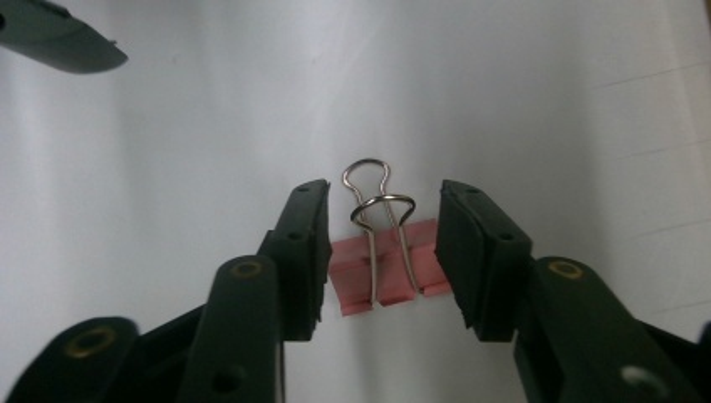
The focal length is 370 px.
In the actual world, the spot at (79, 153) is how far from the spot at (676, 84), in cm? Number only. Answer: 23.7
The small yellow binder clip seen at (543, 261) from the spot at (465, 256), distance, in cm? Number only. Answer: Not in the image.
